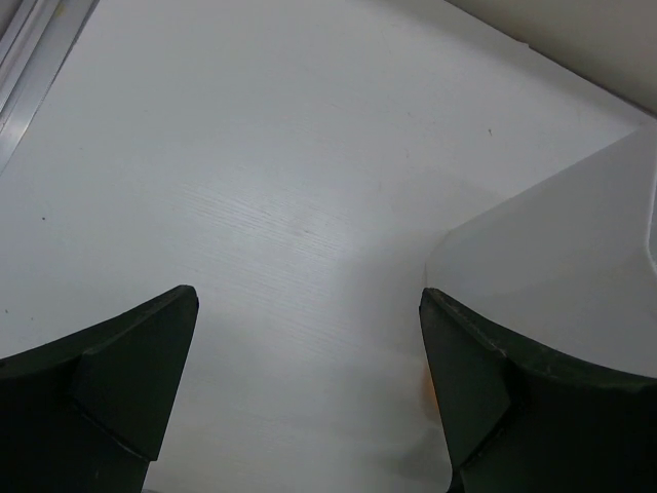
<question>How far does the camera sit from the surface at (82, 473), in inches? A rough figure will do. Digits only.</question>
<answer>3</answer>
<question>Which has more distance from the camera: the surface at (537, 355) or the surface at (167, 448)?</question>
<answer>surface at (167, 448)</answer>
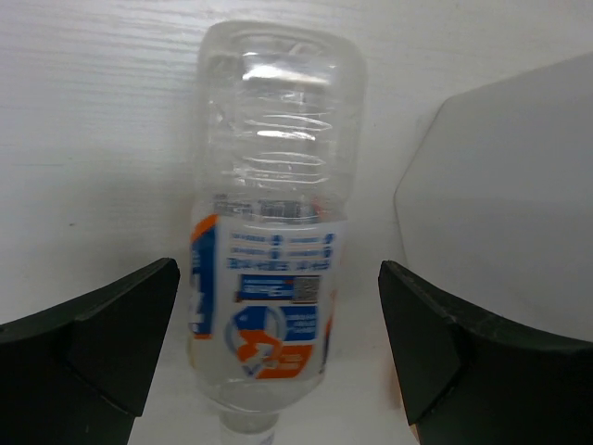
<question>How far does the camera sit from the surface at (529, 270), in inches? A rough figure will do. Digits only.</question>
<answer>5</answer>
